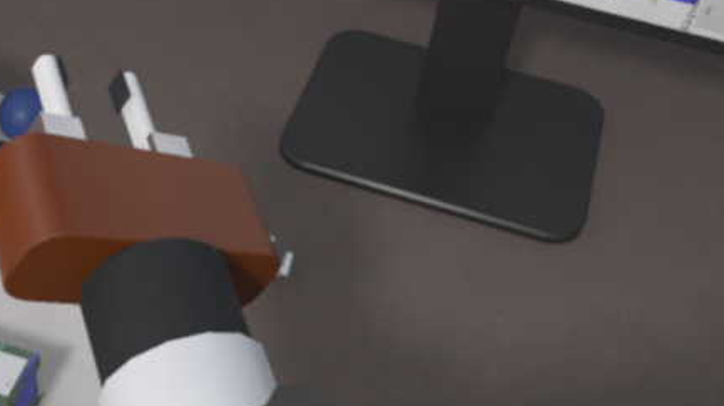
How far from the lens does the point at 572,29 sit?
0.957 metres

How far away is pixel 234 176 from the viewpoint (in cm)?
47.8

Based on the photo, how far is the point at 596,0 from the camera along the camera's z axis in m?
0.731

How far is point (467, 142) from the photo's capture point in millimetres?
822

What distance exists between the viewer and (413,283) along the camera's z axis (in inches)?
28.85

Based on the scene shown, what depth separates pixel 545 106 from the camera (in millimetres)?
864

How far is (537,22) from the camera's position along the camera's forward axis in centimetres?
95.7

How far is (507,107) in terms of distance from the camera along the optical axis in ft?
2.810

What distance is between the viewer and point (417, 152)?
0.806 m
